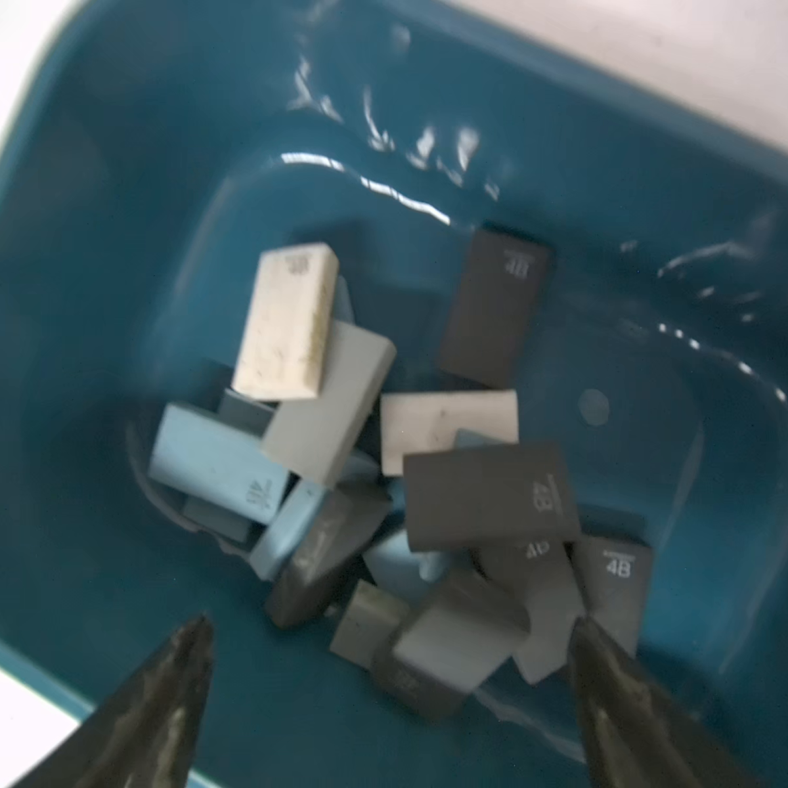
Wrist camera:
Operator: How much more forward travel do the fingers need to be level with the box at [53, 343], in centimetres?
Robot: 6.5 centimetres.
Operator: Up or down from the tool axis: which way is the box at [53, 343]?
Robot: Up.
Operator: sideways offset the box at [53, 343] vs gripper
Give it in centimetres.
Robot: 10.2 centimetres left.
